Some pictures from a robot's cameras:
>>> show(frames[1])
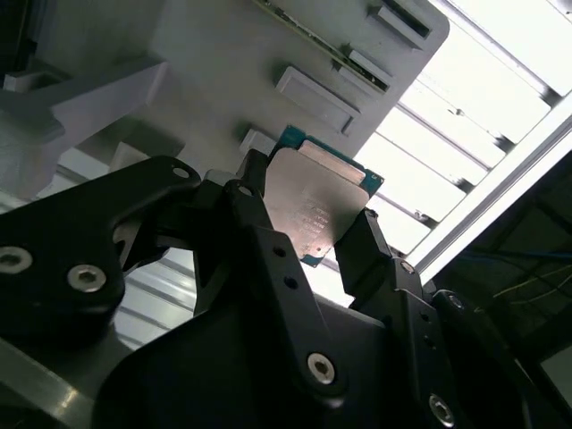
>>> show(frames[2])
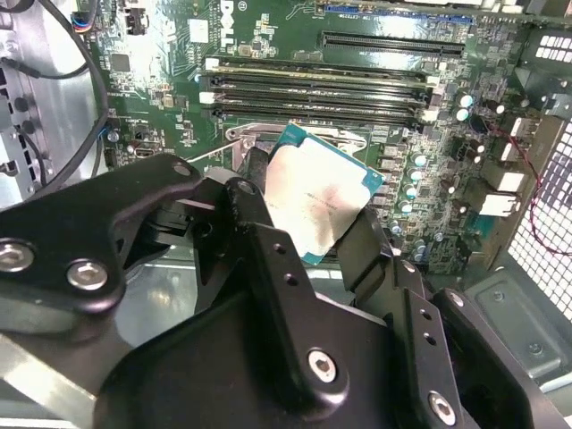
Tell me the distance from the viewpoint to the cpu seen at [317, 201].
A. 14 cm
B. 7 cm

A

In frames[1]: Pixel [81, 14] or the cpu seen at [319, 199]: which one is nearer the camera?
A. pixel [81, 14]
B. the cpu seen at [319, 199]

B

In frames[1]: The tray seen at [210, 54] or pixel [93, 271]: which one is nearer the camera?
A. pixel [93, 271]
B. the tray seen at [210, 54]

A

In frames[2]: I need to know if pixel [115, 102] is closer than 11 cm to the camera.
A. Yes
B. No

B

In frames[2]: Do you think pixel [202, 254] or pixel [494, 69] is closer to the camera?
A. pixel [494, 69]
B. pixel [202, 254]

B

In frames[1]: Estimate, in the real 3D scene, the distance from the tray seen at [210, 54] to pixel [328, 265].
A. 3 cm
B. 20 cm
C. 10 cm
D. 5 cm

B

